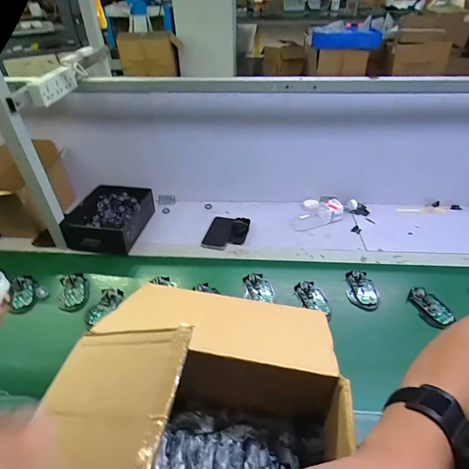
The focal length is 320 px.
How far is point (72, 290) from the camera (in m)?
0.834
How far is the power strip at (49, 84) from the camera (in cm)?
84.2
